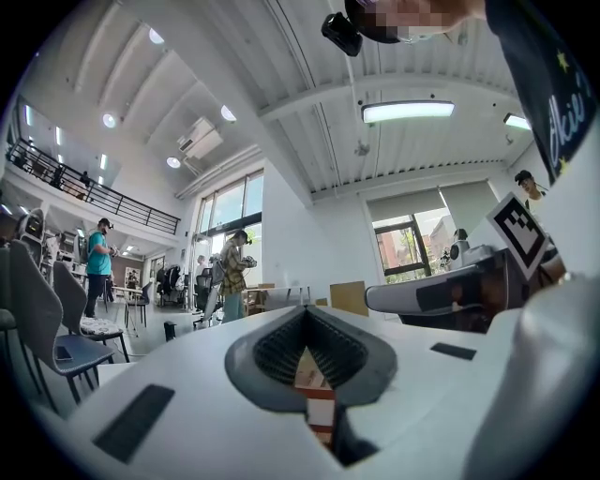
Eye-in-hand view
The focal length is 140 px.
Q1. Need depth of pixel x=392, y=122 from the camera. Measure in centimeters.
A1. 138 cm

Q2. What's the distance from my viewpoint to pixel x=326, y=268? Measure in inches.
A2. 100 in

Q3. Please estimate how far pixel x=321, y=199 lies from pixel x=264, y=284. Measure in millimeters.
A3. 2019 mm

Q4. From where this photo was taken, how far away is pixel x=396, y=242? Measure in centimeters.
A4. 248 cm

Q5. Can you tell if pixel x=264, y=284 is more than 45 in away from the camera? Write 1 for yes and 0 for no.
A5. 1

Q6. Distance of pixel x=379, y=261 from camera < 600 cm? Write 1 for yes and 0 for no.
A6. 1

